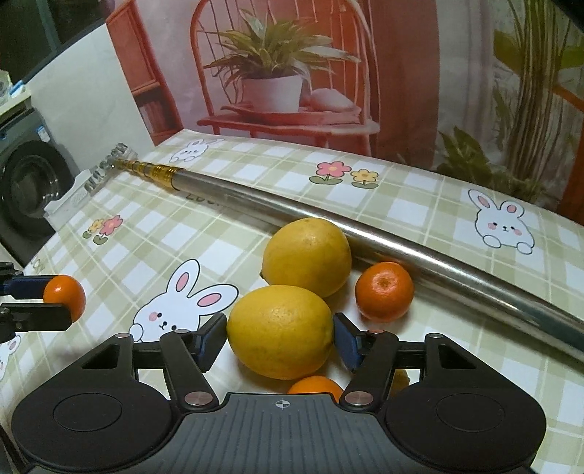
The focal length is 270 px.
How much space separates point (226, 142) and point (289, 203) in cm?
26.8

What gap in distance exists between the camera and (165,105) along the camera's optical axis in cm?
66.0

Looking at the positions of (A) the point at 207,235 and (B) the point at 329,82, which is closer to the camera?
(A) the point at 207,235

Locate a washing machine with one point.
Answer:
(26, 190)

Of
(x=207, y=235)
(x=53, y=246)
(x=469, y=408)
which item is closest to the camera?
(x=469, y=408)

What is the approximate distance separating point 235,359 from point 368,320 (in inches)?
3.85

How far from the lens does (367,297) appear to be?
0.165 m

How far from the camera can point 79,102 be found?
925mm

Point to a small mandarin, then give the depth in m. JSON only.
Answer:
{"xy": [384, 291], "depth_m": 0.160}

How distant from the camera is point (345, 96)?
1.454ft

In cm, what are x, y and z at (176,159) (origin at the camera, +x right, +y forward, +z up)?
(-18.0, 42.6, 16.4)

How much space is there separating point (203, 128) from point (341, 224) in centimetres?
63.1

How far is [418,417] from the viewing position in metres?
0.047

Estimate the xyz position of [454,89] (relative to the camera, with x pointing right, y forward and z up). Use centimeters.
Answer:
(28.9, 32.1, 27.5)

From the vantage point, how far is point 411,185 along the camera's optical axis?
0.885 feet

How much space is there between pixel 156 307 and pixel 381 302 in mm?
190

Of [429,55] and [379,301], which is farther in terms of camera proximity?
[429,55]

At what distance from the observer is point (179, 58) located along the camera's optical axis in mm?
514

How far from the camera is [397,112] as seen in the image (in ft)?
1.365
